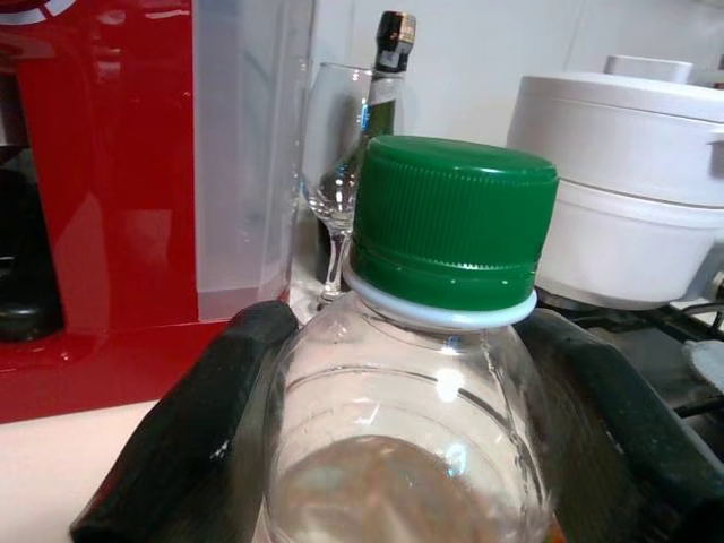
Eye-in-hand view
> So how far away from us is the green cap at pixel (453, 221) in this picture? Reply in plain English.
The estimated depth of the green cap at pixel (453, 221) from the camera is 5.9 cm.
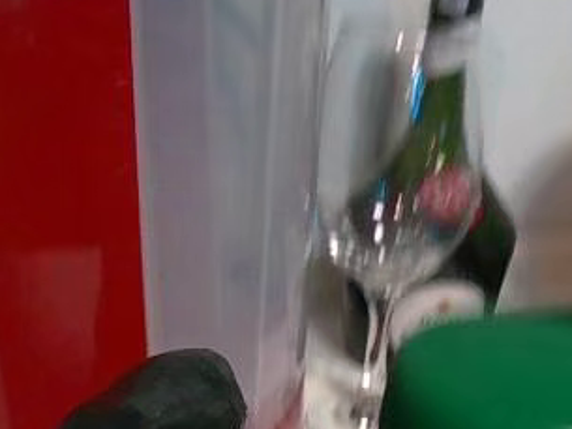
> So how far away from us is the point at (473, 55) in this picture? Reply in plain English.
The estimated depth of the point at (473, 55) from the camera is 36.6 cm.
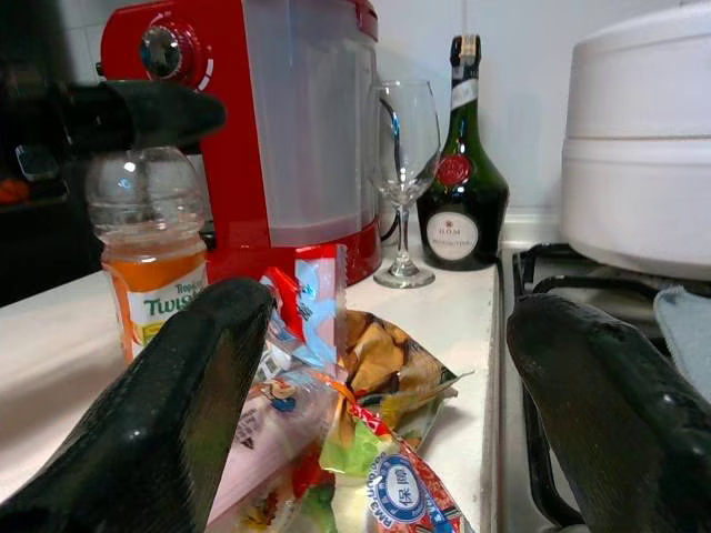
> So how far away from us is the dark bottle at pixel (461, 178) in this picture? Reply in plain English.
The estimated depth of the dark bottle at pixel (461, 178) from the camera is 44.8 cm.
